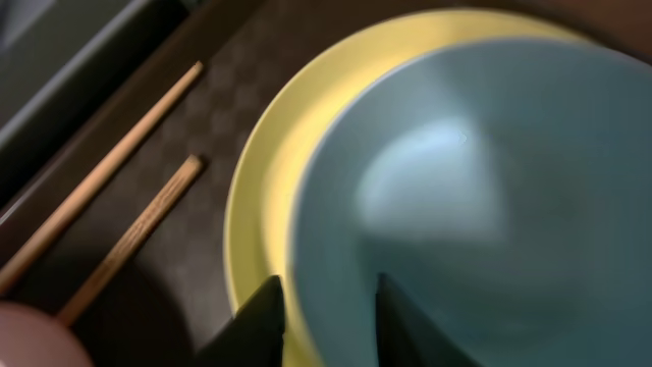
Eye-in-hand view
Input: What's the camera depth reading for the surface at 363,44 in meters? A rough figure will do. Reply in plain English.
Output: 0.15 metres.
Input: What's the camera depth reading for the surface at 134,157 in meters? A rough figure will do. Reply in plain English.
Output: 0.16 metres.
Input: What's the camera depth reading for the surface at 374,76 in meters? A rough figure will do. Reply in plain English.
Output: 0.15 metres.
Input: What's the camera depth reading for the surface at 129,196 in meters? A rough figure will do. Reply in plain English.
Output: 0.16 metres.
Input: What's the camera depth reading for the surface at 416,42 in meters? A rough figure will do. Reply in plain English.
Output: 0.15 metres.
